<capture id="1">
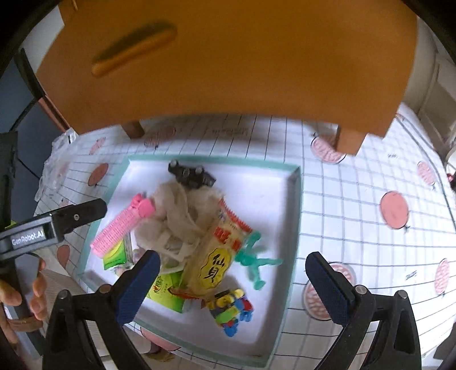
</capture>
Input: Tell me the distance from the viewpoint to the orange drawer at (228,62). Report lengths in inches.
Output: Around 3.3 inches.
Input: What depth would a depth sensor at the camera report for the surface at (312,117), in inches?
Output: Around 4.2 inches.
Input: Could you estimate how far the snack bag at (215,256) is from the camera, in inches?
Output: Around 6.0 inches.
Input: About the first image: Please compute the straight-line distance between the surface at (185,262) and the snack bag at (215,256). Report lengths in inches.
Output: Around 1.6 inches.
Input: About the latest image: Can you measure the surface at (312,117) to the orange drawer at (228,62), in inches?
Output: Around 2.7 inches.
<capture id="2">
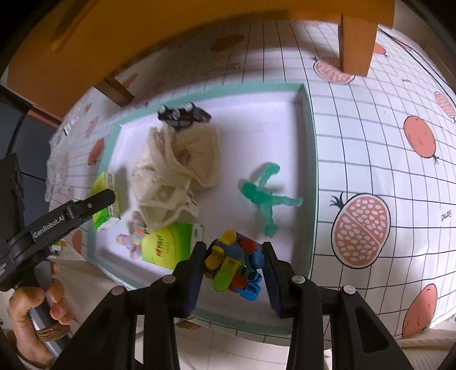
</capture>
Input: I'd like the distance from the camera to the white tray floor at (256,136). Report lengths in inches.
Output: Around 6.8 inches.
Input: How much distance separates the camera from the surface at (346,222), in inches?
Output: Around 5.2 inches.
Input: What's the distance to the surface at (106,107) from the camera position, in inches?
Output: Around 13.4 inches.
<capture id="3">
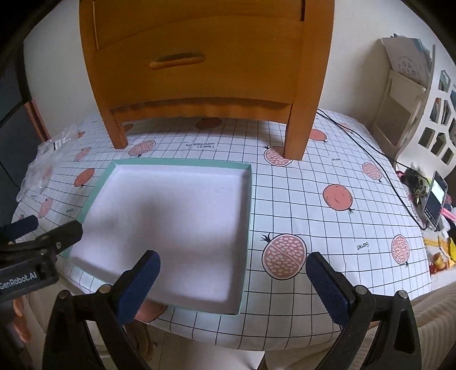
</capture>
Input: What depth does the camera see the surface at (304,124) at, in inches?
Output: Around 10.8 inches.
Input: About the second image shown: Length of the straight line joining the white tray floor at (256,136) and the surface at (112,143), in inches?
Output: Around 9.4 inches.
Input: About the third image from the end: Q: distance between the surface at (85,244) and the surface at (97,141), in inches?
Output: Around 14.7 inches.
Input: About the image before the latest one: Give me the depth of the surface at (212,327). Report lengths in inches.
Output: Around 5.8 inches.
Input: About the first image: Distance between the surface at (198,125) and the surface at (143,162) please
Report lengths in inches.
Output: Around 5.0 inches.
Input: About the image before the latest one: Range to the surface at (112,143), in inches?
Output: Around 9.2 inches.
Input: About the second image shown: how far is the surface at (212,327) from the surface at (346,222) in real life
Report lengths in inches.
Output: Around 6.7 inches.
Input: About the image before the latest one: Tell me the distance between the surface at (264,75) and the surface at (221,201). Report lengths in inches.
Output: Around 7.2 inches.
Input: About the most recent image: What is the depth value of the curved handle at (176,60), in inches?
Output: Around 8.1 inches.
